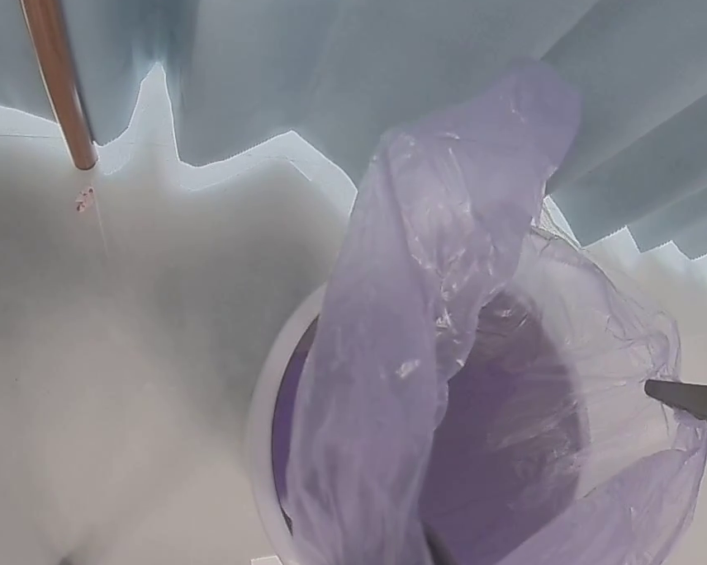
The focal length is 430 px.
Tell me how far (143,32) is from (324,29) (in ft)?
0.670

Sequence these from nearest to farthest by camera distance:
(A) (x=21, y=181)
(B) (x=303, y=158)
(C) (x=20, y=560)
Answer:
(C) (x=20, y=560) → (A) (x=21, y=181) → (B) (x=303, y=158)

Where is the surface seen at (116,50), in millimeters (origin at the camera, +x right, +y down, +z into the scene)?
(-217, -212, 337)

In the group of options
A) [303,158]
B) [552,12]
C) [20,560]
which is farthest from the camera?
[303,158]

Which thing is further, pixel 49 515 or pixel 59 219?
pixel 59 219

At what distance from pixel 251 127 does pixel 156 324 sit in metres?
0.230

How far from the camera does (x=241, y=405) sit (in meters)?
0.418

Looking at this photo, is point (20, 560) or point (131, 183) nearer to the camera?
point (20, 560)

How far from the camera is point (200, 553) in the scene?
1.163 ft

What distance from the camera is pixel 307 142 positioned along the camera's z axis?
51.5 centimetres

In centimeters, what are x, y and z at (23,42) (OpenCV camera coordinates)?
(-29.4, -21.5, 29.8)

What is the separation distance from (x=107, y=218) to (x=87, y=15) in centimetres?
21.4

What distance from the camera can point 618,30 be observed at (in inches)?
12.30

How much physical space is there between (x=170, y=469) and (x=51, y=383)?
0.471 feet

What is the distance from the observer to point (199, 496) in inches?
14.72

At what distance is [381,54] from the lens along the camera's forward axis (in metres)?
0.368

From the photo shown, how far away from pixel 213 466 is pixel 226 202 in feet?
0.945

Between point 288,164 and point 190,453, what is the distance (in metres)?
0.353

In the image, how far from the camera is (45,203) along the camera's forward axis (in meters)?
0.406

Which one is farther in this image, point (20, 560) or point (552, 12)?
point (20, 560)

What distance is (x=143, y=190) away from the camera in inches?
17.77

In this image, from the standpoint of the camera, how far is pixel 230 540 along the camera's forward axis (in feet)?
1.209

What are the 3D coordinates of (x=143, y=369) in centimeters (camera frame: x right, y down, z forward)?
(-20.9, 8.4, 39.5)
